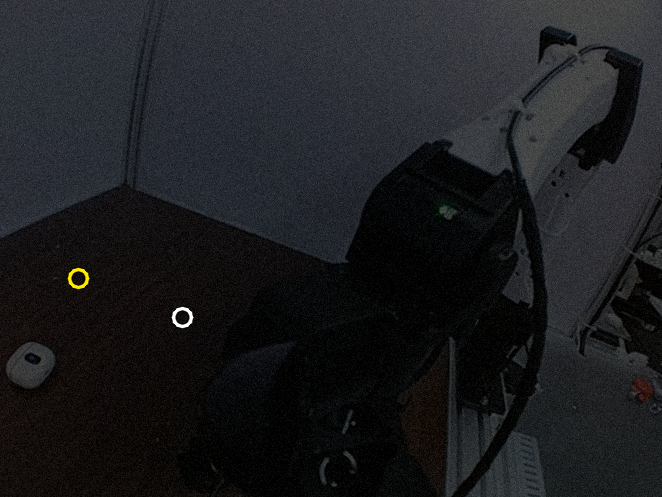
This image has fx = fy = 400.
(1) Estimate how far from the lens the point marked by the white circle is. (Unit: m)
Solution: 0.474
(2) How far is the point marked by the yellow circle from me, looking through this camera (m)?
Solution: 0.472
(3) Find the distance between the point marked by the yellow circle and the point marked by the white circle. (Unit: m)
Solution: 0.167
